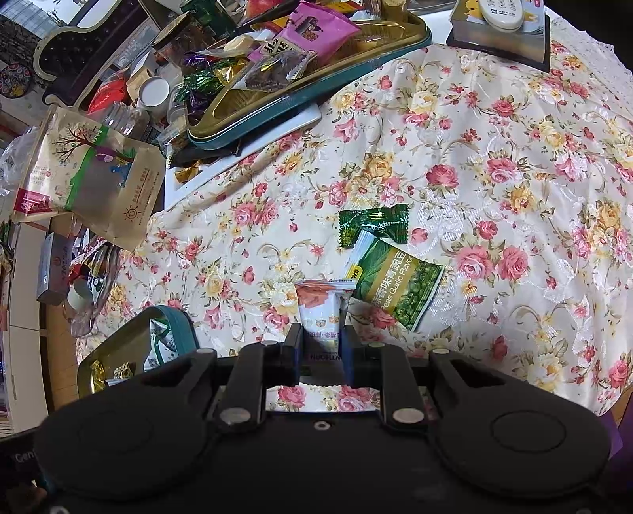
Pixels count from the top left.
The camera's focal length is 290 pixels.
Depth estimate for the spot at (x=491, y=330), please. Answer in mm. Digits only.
188
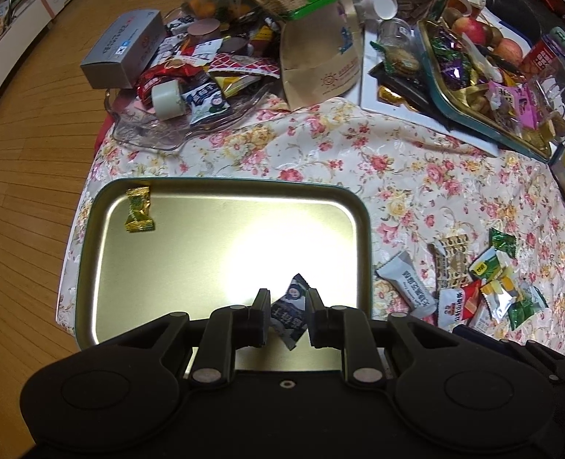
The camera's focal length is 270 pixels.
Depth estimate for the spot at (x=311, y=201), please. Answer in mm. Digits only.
293
